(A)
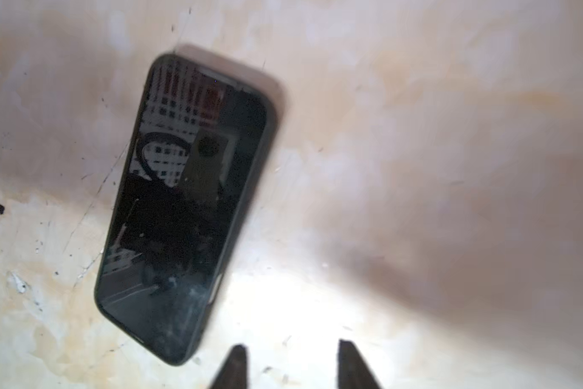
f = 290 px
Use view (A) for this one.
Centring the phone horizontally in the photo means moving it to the right.
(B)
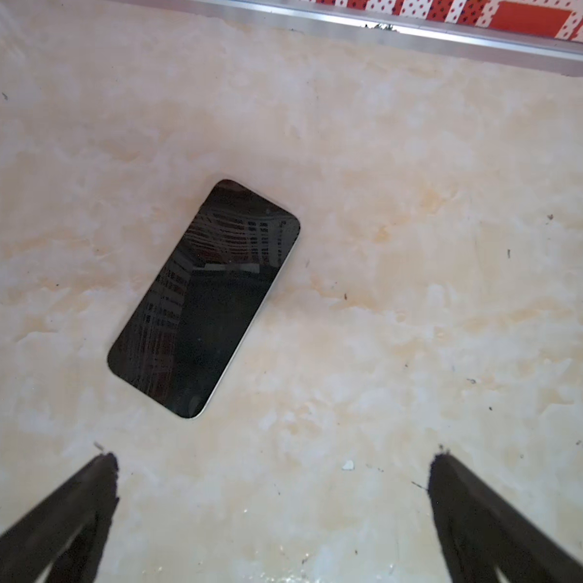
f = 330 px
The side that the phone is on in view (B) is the left.
